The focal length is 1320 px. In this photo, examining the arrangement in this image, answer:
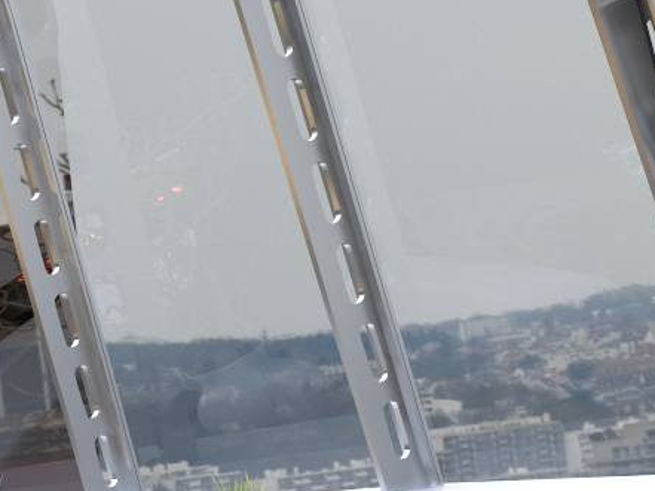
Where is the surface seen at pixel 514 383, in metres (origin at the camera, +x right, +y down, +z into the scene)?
(0.62, 0.46, 4.34)

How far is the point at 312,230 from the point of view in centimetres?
452

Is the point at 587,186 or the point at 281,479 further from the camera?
the point at 281,479

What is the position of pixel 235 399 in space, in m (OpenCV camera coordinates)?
(-0.36, 0.60, 5.09)

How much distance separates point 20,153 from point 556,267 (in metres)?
2.26

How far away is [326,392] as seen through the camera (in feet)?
16.2

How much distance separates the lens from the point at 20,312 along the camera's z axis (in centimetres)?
536

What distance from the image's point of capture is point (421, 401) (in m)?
4.76

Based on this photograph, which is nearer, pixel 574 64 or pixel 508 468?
pixel 574 64

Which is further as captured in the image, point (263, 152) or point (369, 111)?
point (263, 152)

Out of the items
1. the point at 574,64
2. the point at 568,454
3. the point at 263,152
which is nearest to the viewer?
the point at 574,64

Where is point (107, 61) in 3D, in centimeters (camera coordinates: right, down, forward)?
(-82, -68, 496)

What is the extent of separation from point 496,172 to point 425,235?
1.44 ft

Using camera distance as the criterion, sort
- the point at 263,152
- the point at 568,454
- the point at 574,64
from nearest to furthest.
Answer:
the point at 574,64 < the point at 568,454 < the point at 263,152

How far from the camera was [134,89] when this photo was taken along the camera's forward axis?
16.2 feet

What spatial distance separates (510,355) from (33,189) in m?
2.04

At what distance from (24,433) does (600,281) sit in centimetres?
270

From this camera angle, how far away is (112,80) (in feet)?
16.3

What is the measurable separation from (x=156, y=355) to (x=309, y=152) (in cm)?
113

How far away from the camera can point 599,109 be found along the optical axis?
12.2 ft

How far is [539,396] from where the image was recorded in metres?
4.26

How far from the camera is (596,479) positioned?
4.15m

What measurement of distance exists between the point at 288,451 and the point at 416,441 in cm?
54
